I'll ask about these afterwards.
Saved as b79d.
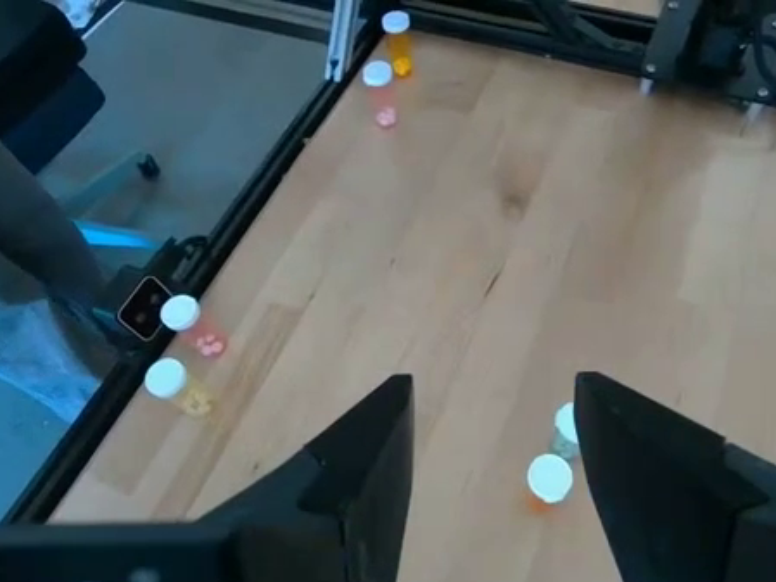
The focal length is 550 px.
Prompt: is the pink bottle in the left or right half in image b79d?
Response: left

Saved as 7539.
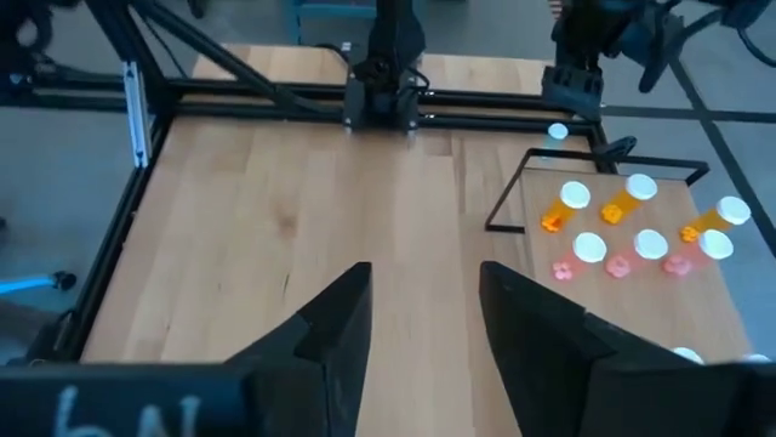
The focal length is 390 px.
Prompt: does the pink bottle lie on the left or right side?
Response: right

